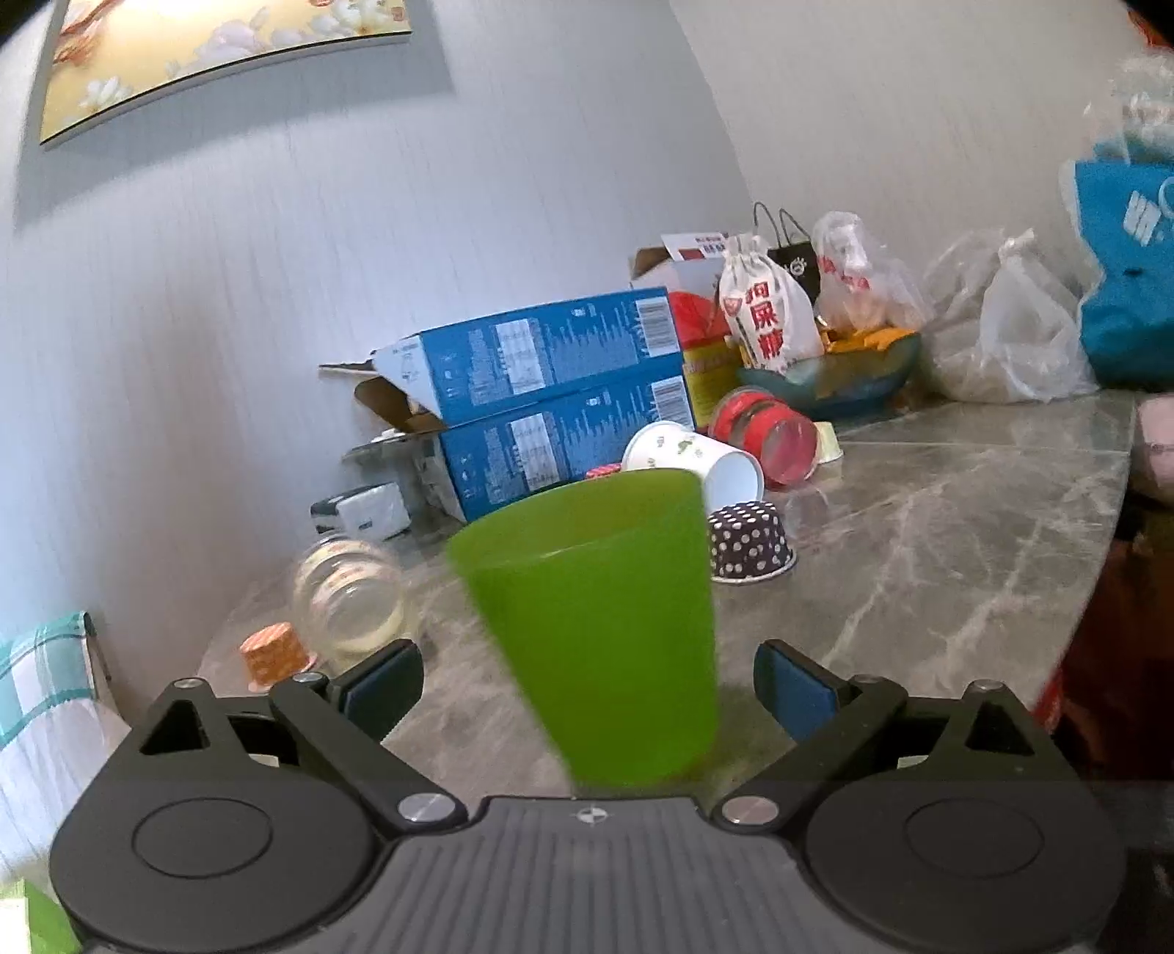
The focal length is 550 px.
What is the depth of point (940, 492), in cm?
29.2
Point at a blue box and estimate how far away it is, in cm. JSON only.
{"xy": [475, 369], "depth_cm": 53.1}
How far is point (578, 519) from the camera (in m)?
0.17
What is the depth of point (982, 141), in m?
0.56
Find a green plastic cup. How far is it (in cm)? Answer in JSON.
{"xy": [588, 581], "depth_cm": 12.2}
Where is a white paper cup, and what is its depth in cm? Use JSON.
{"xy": [731, 475], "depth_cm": 32.7}
